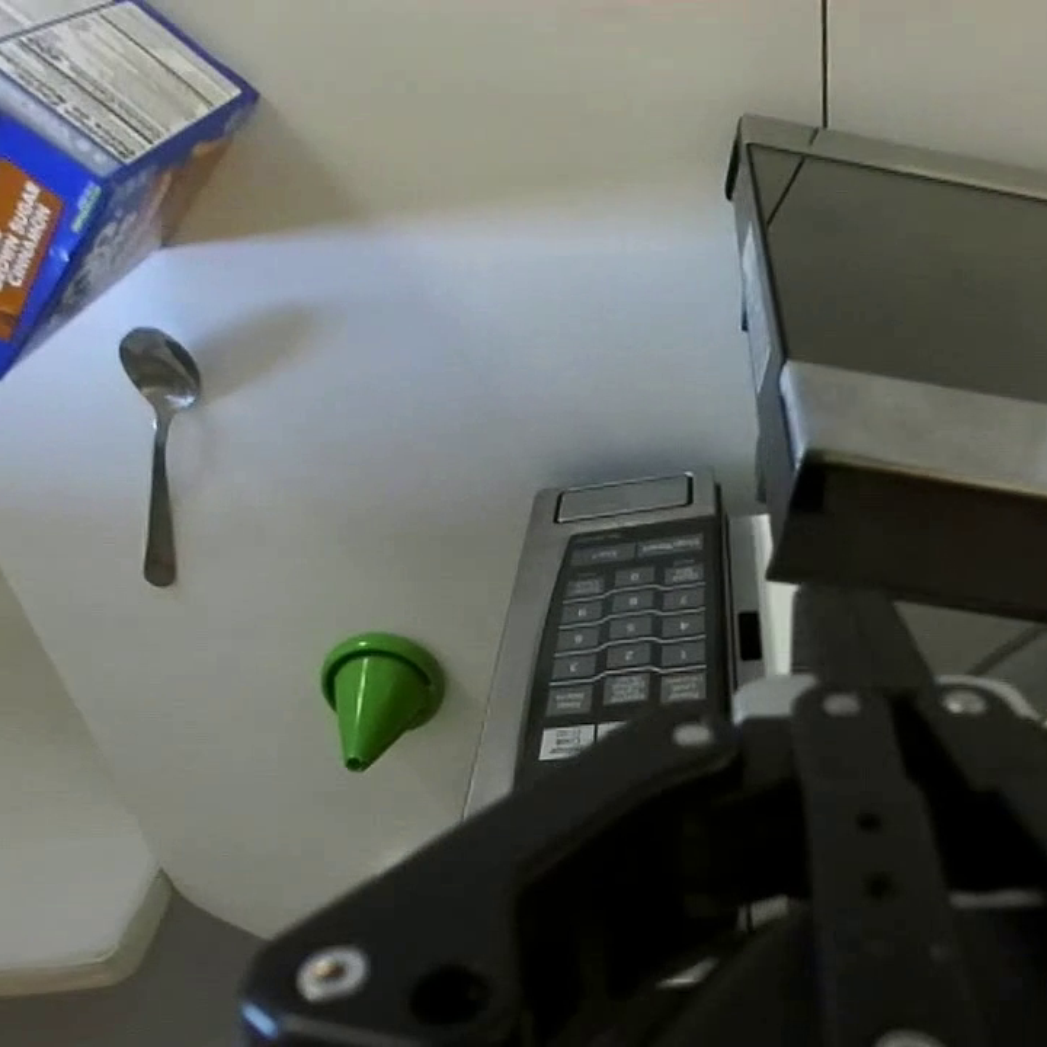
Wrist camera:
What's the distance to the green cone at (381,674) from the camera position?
About 60.0 cm
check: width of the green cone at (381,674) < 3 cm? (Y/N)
N
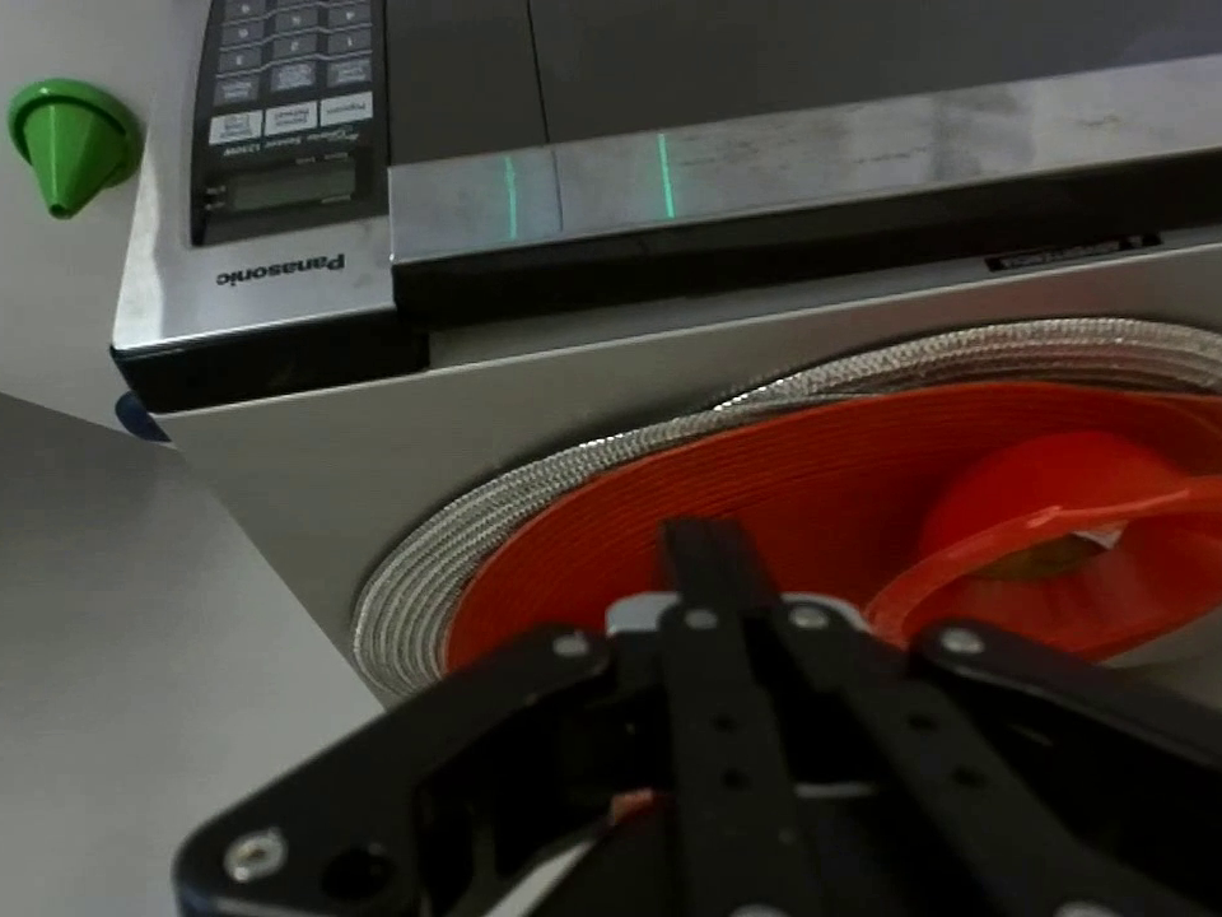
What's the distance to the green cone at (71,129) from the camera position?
About 52.6 cm
